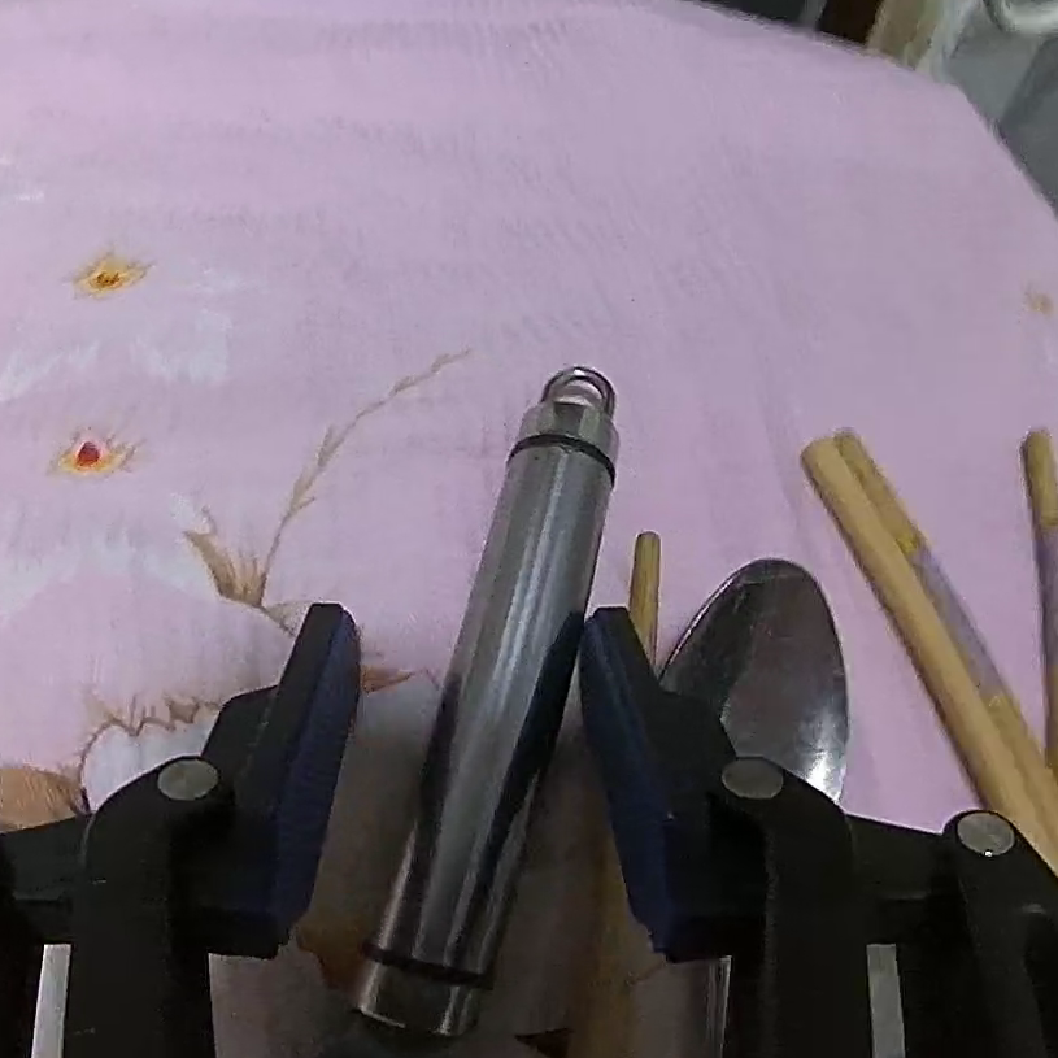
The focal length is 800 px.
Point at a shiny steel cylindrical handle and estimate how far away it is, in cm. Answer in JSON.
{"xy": [513, 667], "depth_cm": 11.1}
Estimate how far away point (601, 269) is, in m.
0.179
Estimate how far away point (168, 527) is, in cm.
13.0
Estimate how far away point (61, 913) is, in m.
0.062
